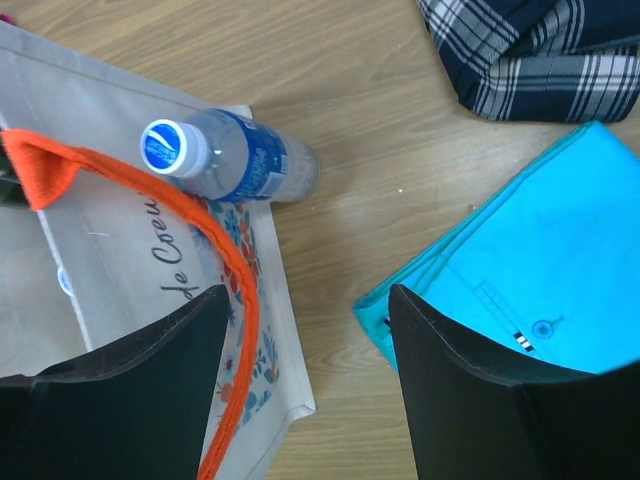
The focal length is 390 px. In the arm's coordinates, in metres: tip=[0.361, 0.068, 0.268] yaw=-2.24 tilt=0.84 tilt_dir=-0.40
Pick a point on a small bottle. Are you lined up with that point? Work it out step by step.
Small bottle: pixel (221, 155)
Spot straight below the gripper: (390, 244)
Offset right in the image ≈ -0.077 m
Offset up in the image ≈ 0.065 m
Image right, in the arm's axes = (cos(yaw), sin(yaw)) = (cos(-2.24), sin(-2.24)) = (-0.620, -0.784)
Image up, in the arm's axes = (-sin(yaw), cos(yaw)) = (0.784, -0.620)
Move = offset right * image right + offset up * image up = -0.077 * (-0.620, -0.784) + 0.065 * (0.784, -0.620) = (0.099, 0.020) m
New position = tip + move = (0.361, 0.068) + (0.099, 0.020) = (0.460, 0.088) m
Length of the move = sqrt(0.099^2 + 0.020^2) = 0.101 m
Lined up (within 0.02 m)? 0.101 >= 0.02, so no
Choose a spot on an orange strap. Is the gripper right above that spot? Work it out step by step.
Orange strap: pixel (47, 165)
Spot straight below the gripper: (390, 244)
Offset right in the image ≈ -0.121 m
Offset up in the image ≈ 0.053 m
Image right, in the arm's axes = (cos(yaw), sin(yaw)) = (cos(-2.24), sin(-2.24)) = (-0.620, -0.784)
Image up, in the arm's axes = (-sin(yaw), cos(yaw)) = (0.784, -0.620)
Move = offset right * image right + offset up * image up = -0.121 * (-0.620, -0.784) + 0.053 * (0.784, -0.620) = (0.117, 0.062) m
New position = tip + move = (0.361, 0.068) + (0.117, 0.062) = (0.478, 0.130) m
Length of the move = sqrt(0.117^2 + 0.062^2) = 0.132 m
Lined up (within 0.02 m)? 0.132 >= 0.02, so no
